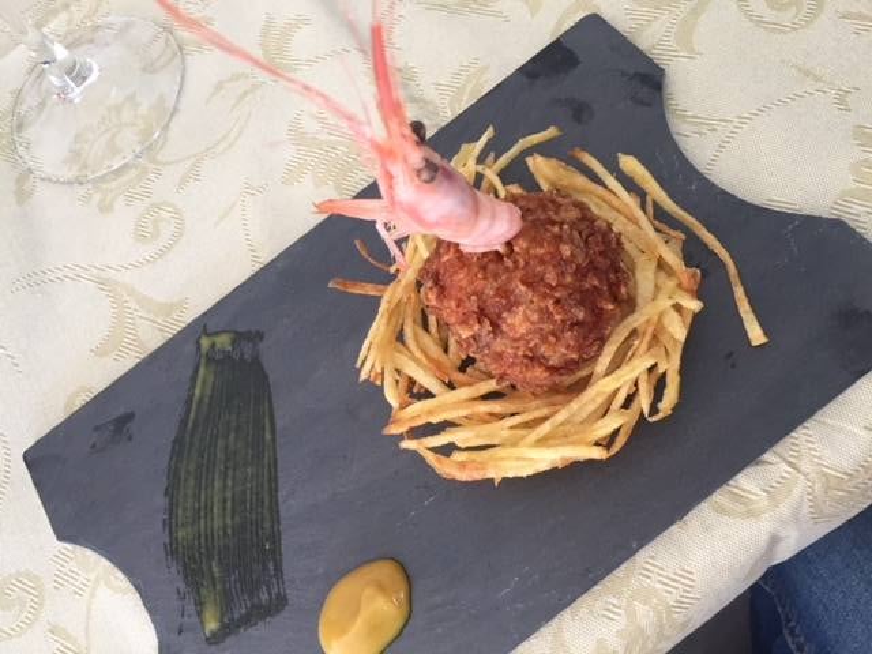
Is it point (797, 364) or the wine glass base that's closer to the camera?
point (797, 364)
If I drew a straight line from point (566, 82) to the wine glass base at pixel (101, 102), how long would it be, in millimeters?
175 mm
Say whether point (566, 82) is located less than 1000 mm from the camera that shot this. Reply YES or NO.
YES
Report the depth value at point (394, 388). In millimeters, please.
448 mm
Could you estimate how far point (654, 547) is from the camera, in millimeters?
426 mm
